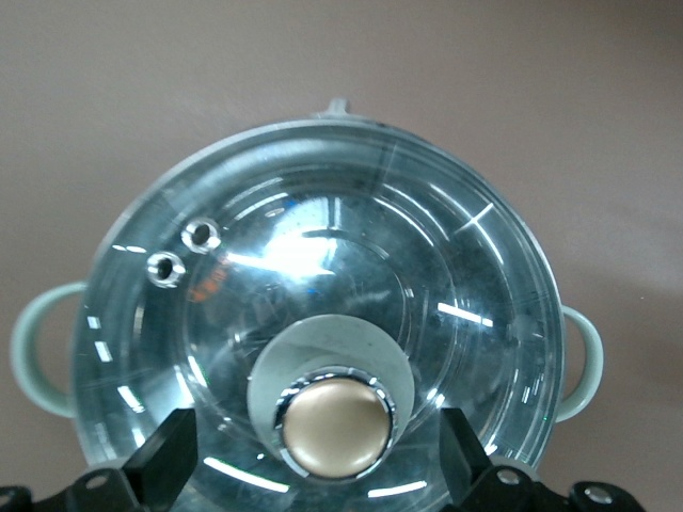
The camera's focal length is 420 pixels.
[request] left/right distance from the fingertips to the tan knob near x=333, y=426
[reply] right: 0.006 m
